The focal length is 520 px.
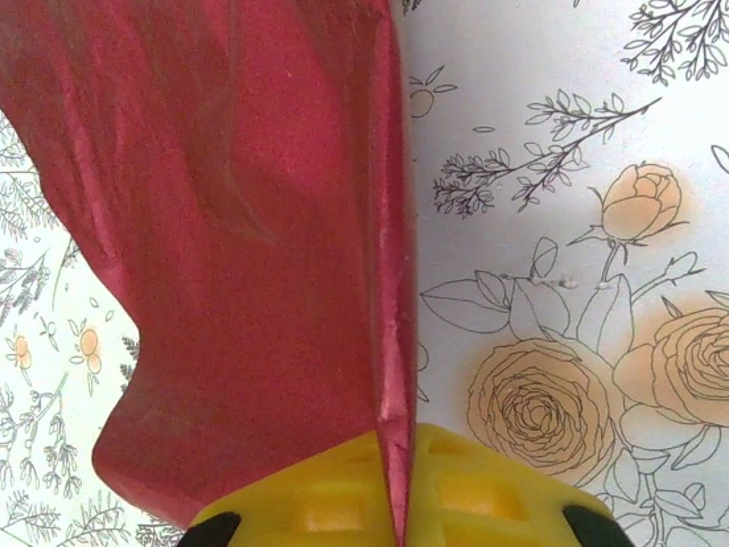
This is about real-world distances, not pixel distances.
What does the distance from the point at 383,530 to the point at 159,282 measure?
0.17 metres

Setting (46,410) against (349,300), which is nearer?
(349,300)

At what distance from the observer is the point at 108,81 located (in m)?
0.23

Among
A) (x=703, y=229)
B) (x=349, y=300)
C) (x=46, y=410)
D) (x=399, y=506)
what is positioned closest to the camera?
(x=399, y=506)

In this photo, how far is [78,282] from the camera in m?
0.24

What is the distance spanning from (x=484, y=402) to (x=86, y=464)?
19.1 centimetres

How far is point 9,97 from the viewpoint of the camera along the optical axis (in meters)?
0.27

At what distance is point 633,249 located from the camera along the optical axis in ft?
0.38

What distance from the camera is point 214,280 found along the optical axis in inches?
7.66

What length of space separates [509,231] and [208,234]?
116 millimetres

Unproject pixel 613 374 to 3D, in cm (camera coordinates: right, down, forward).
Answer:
(6.0, 2.4, 12.0)

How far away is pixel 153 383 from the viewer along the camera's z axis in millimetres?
212

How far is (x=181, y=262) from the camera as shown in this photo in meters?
0.20

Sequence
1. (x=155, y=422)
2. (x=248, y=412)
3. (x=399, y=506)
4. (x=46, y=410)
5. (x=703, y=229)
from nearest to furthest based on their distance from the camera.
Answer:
(x=399, y=506), (x=703, y=229), (x=248, y=412), (x=155, y=422), (x=46, y=410)

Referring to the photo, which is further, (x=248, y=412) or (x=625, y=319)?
(x=248, y=412)

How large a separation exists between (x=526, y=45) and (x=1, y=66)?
0.891 ft

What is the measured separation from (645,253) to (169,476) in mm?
185

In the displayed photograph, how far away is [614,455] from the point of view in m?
0.12

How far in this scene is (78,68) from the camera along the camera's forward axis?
0.773ft

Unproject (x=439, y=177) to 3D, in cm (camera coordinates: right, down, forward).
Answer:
(2.1, -2.7, 14.3)

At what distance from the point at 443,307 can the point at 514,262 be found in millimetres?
24

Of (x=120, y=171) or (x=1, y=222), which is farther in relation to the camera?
(x=1, y=222)

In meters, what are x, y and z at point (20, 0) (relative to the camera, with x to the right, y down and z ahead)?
(-0.170, -0.135, 0.259)
